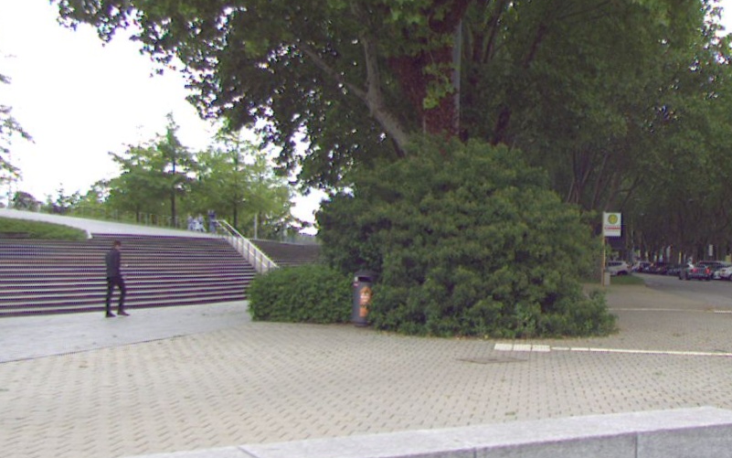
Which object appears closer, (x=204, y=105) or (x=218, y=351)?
(x=218, y=351)

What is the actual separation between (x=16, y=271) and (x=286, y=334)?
51.9 ft

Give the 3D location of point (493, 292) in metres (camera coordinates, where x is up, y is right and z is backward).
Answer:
(-1.19, 2.48, -17.37)

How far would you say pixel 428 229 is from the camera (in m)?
17.8

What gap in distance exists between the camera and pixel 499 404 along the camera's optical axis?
848 cm

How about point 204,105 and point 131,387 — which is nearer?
point 131,387

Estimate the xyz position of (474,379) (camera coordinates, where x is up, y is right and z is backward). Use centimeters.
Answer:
(-164, 124, -1013)

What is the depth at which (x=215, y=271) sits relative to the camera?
1429 inches

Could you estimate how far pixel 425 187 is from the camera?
17.4 m

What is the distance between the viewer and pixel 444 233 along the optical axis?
58.1 ft

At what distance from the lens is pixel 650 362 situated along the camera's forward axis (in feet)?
40.1

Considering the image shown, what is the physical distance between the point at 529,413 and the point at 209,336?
776cm

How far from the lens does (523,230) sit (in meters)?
16.6

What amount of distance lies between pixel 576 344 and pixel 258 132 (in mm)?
22386

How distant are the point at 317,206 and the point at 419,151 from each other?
256 cm

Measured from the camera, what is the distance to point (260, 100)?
105ft

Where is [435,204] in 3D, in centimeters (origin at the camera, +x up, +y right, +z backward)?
(44, 134, -1712)

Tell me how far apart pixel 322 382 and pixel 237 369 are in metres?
1.37

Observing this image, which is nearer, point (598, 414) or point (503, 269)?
point (598, 414)

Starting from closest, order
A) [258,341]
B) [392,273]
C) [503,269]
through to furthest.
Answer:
[258,341], [503,269], [392,273]

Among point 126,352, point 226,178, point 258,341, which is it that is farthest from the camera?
point 226,178

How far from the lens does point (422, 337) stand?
607 inches

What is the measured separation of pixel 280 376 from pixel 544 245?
7897 mm
